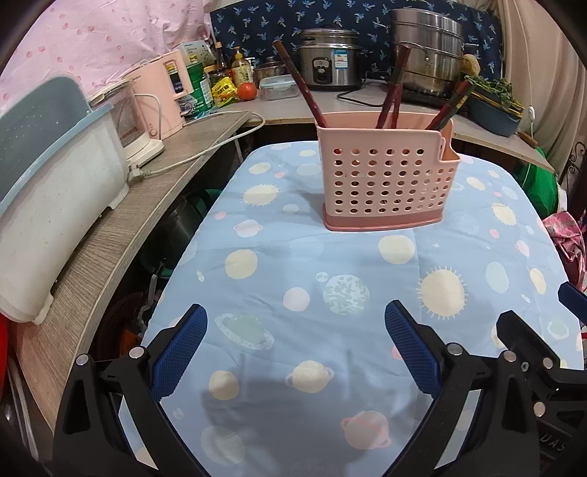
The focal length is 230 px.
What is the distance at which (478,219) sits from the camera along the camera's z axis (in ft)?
0.913

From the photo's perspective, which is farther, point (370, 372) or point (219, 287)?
point (219, 287)

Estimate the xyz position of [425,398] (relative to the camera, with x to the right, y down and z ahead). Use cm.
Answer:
(12.9, 15.7, 15.1)

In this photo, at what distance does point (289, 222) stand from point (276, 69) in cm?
83.9

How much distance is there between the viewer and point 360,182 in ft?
0.819

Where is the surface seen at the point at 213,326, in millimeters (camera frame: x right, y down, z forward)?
(-94, 102, 236)

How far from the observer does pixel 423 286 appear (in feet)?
0.761

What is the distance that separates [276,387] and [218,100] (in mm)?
944

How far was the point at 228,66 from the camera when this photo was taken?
774 mm

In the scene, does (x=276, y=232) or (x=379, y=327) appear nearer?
(x=379, y=327)

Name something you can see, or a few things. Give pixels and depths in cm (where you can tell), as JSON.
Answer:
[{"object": "wooden counter", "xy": [121, 235], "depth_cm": 26.5}, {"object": "blue planet-print tablecloth", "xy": [330, 300], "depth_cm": 24.2}, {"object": "pink perforated utensil holder", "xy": [385, 180], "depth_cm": 24.2}, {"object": "rice cooker", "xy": [330, 62], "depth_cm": 61.0}, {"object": "white dish rack", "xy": [55, 205]}, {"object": "kettle", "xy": [147, 122], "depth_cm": 46.3}]

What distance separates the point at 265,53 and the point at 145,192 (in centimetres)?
101.4

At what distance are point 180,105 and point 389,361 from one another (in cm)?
85.9

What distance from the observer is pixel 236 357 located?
8.26 inches

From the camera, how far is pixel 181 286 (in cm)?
27.8

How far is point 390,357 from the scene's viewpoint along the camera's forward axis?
0.189 metres

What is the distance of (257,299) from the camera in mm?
254

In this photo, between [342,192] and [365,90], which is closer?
[342,192]
